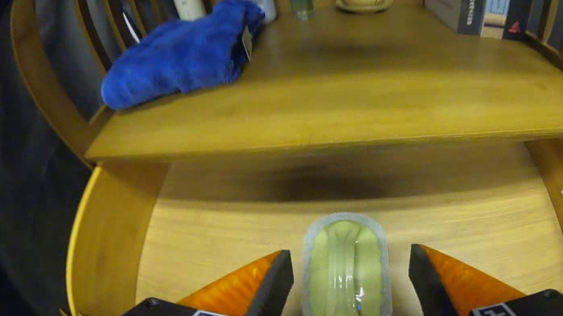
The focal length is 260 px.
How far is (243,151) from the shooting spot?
183 mm

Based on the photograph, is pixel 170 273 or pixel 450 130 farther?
pixel 170 273

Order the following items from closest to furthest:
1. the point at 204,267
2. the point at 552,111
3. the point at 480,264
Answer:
the point at 552,111
the point at 480,264
the point at 204,267

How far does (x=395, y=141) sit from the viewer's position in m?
0.152

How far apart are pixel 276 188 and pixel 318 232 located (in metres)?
0.080

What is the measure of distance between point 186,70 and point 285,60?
0.104 m

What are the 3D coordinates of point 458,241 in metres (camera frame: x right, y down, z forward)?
(0.161, 0.094, 0.195)

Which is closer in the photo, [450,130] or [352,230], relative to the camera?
[450,130]

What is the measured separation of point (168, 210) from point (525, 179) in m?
0.444

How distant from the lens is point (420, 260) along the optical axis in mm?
115

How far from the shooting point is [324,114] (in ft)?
0.601

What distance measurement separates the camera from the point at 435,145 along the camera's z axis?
0.485 ft

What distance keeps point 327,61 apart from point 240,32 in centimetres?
9.7

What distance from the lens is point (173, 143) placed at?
20.7cm

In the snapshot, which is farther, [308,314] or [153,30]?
[153,30]

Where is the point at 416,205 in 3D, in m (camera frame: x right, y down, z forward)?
(0.133, 0.057, 0.236)

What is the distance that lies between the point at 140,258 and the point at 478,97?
0.408m

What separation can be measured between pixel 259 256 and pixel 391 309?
0.137 meters

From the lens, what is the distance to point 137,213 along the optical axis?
295mm

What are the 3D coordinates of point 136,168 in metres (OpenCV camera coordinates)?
(-0.191, 0.017, 0.305)

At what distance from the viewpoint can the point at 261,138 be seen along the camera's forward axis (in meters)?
0.183

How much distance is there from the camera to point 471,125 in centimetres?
13.9

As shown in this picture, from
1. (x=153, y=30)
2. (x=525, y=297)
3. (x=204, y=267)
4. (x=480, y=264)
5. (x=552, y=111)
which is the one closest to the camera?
(x=525, y=297)
